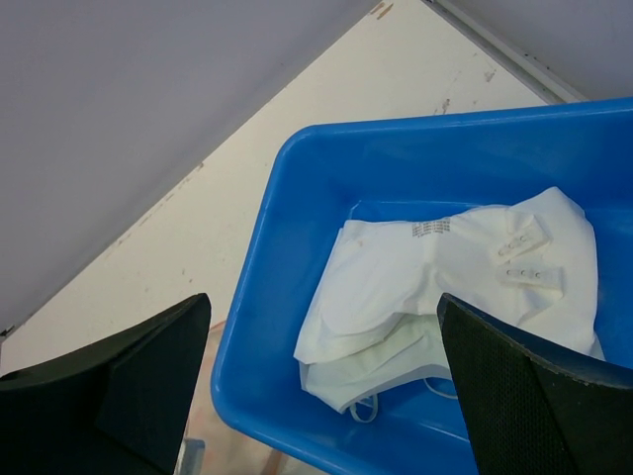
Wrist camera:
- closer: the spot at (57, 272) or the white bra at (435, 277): the white bra at (435, 277)
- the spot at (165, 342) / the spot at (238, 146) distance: 607 mm
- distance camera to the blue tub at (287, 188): 424 mm
